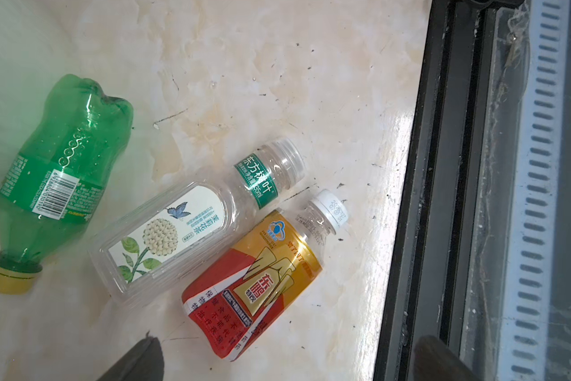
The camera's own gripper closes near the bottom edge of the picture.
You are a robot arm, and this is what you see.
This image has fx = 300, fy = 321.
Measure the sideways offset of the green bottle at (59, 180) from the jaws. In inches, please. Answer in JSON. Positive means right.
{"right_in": -6.3}
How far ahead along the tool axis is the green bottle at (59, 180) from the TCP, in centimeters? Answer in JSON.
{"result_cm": 13.6}
